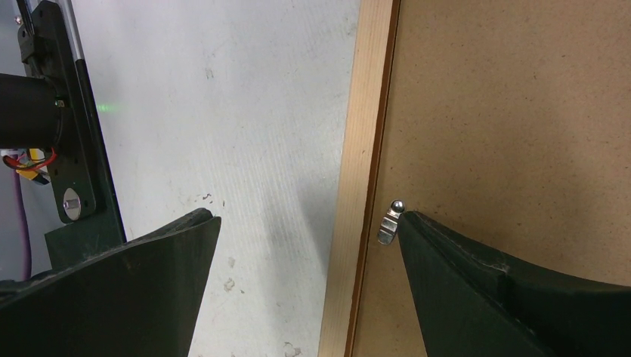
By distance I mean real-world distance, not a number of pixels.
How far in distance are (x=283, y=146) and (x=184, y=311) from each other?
0.106m

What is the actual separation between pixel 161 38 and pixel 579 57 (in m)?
0.246

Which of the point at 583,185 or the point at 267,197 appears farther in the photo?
the point at 267,197

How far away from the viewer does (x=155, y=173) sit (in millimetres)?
253

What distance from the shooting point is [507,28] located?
0.416 feet

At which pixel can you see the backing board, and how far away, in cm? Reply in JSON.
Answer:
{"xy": [524, 110], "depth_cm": 12.6}

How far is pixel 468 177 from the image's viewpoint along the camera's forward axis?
0.137 meters

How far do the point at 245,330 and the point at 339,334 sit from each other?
86 mm

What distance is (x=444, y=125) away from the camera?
0.140 metres

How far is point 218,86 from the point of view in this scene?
21.3 cm

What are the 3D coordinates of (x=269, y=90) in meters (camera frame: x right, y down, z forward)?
(-0.027, -0.052, 0.194)

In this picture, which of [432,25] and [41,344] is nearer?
[41,344]

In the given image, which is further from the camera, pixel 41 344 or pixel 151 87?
pixel 151 87

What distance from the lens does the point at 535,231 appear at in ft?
0.419

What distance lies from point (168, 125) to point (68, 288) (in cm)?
19.8

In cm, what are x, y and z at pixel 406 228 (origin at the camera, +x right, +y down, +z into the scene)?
(3.9, 2.1, 14.1)

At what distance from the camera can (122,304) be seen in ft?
0.251

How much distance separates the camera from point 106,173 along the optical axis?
283 millimetres
